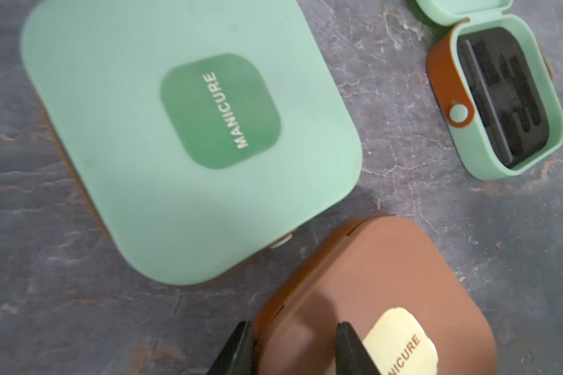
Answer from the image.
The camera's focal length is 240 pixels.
If the camera rolled a half turn around its lens axis, which side of the image would the black insert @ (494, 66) be on, left or right?
a. right
b. left
-> b
If the image were mirrored left to right before planning, on which side, right or left, would the black insert appear?
a. right
b. left
-> b
